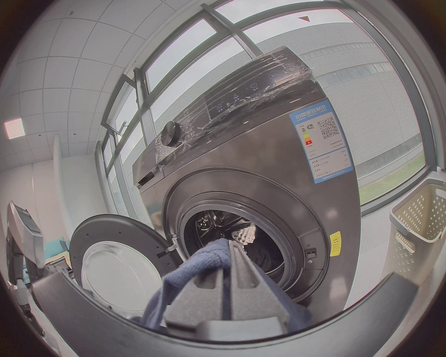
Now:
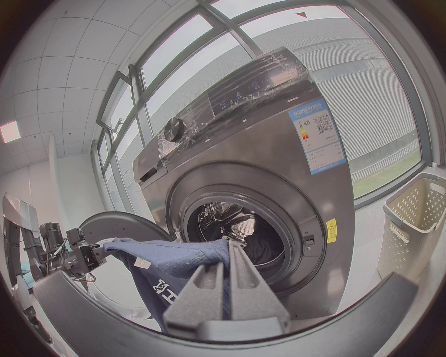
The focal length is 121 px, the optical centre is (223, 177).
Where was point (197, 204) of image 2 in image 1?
[193, 211]
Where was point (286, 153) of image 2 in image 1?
[287, 160]
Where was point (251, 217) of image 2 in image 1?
[252, 225]
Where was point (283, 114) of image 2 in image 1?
[284, 116]
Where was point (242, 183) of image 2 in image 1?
[239, 190]
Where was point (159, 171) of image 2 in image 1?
[156, 176]
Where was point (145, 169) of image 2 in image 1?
[143, 173]
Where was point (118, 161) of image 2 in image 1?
[122, 164]
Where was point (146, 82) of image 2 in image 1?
[151, 85]
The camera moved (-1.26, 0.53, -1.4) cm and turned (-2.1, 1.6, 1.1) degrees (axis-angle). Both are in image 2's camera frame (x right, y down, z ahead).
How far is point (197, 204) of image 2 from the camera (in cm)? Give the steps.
Same point in image 1: (193, 211)
Lens distortion: small
Corrected for the turn = (193, 211) rotated by (2.1, -1.6, -1.1) degrees = (190, 207)
Shift in x = 190 - 197 = -7 px, too small to triangulate
Depth ~ 29.6 cm
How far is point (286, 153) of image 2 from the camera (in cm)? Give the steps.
Same point in image 1: (287, 160)
Lens distortion: too large to triangulate
Depth ~ 18.4 cm
